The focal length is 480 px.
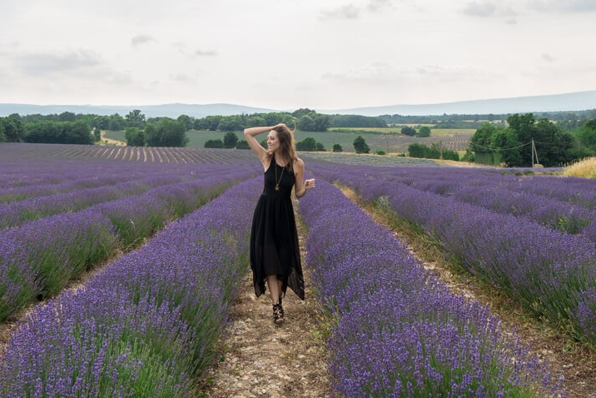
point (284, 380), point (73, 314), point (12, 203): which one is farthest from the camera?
point (12, 203)

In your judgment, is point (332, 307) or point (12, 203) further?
point (12, 203)

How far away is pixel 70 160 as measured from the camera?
32.5 m

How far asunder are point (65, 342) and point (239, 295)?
2910 mm

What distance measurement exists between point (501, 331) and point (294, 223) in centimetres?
199

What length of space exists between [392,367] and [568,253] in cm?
254

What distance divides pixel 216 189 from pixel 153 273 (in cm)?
948

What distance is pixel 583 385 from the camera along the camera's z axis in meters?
2.74

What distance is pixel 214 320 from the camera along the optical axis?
2744 mm

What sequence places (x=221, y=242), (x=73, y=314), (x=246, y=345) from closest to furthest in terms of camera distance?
(x=73, y=314) < (x=246, y=345) < (x=221, y=242)

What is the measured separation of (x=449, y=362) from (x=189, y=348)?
1.37m

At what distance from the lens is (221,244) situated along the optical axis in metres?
4.08

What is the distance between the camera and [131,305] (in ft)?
7.21

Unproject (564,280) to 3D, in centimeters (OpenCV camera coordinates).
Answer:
(180, 55, 343)

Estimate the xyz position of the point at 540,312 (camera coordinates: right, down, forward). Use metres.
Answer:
(1.79, 0.85, 3.73)

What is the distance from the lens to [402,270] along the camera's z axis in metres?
3.18

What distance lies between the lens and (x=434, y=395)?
1.66 meters

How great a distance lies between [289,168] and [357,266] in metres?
0.95

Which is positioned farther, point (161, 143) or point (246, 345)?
point (161, 143)

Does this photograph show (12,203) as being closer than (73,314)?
No

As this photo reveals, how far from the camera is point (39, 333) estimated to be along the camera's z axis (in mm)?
1782

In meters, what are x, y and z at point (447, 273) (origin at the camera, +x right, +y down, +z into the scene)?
(1.64, 0.83, 5.48)

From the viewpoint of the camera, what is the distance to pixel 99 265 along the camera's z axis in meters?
5.32
